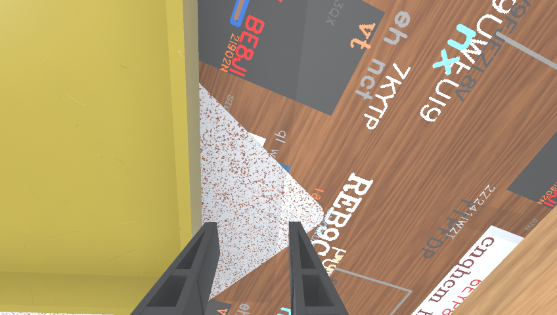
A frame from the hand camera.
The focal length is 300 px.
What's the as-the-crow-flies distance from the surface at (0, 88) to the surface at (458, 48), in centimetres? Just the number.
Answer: 24.0
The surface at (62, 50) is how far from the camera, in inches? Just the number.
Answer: 5.8
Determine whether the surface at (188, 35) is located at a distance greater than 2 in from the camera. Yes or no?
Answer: yes
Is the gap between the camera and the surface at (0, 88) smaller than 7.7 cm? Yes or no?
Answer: no
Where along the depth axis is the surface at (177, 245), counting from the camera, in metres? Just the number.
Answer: 0.204
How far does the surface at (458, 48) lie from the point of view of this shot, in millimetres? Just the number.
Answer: 158
